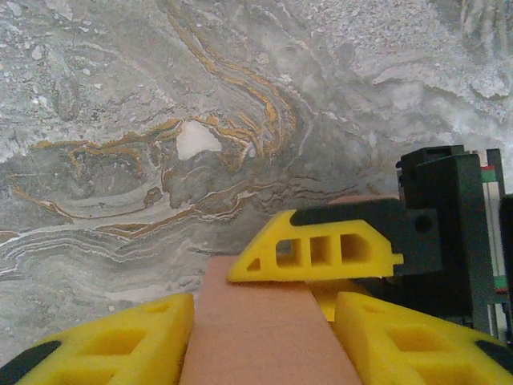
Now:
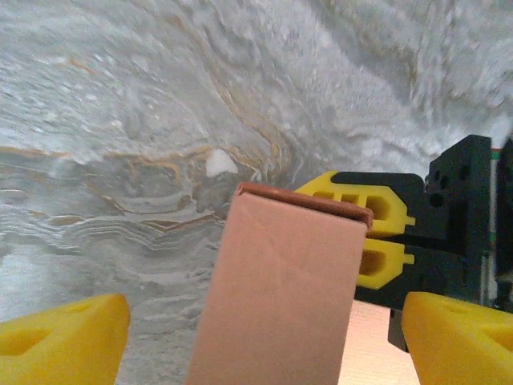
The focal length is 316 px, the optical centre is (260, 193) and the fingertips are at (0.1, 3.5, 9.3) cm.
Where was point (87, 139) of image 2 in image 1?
[3, 127]
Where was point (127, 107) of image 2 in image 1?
[52, 75]
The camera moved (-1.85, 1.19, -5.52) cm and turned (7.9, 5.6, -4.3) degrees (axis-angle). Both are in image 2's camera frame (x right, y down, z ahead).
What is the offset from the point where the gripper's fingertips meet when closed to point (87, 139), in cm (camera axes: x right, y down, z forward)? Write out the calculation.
Match in image 1: (3, 127)
Lens distortion: small
Corrected for the turn = (3, 127) rotated by (-7.9, -5.6, 4.3) degrees = (-41, 146)
Disparity in x = -41 - 87 = -128 px
Pixels from centre = -41 - 260 = -301 px
Depth = (focal length × move right - pixels from centre × move ahead) / disparity = (316 × (-1.85) - (-301) × (-5.52)) / (-128) = (-584.6 - 1661.52) / (-128) = -2246.12 / (-128) = 17.5 cm
Right of the camera = (x - centre x) × depth / focal length = (87 - 260) × 17.5 / 316 = -9.6 cm
Down from the camera = (y - centre y) × depth / focal length = (139 - 193) × 17.5 / 316 = -3.0 cm
From the fingertips = (right, down, depth) - fingertips = (-9.6, -3.0, 17.5) - (0.1, 3.5, 9.3) = (-9.7, -6.5, 8.2) cm
Is that point where the fingertips would close? no
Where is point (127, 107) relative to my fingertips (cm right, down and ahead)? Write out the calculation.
Match in image 1: (52, 75)
Lens distortion: small
Corrected for the turn = (52, 75) rotated by (-7.9, -5.6, 4.3) degrees = (24, 100)
Disparity in x = 24 - 127 = -103 px
Pixels from centre = 24 - 260 = -236 px
Depth = (focal length × move right - pixels from centre × move ahead) / disparity = (316 × (-1.85) - (-236) × (-5.52)) / (-103) = (-584.6 - 1302.72) / (-103) = -1887.32 / (-103) = 18.3 cm
Right of the camera = (x - centre x) × depth / focal length = (127 - 260) × 18.3 / 316 = -7.7 cm
Down from the camera = (y - centre y) × depth / focal length = (107 - 193) × 18.3 / 316 = -5.0 cm
From the fingertips = (right, down, depth) - fingertips = (-7.7, -5.0, 18.3) - (0.1, 3.5, 9.3) = (-7.8, -8.5, 9.0) cm
Is that point where the fingertips would close? no
